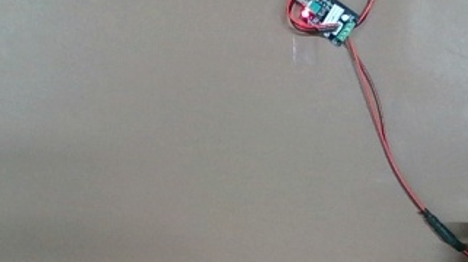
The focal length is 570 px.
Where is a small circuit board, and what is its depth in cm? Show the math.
Pixel: (324, 12)
Endpoints: (308, 2), (350, 32)
Span in the image = √((350 - 308)² + (32 - 2)²) = 52 px
True span ≈ 5.0 cm
Distance from the camera = focal length · true span / span in the image = 570 · 5.0 / 52 = 54.8 cm
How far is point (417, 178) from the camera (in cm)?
57.7
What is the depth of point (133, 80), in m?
0.56
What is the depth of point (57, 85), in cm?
55.6
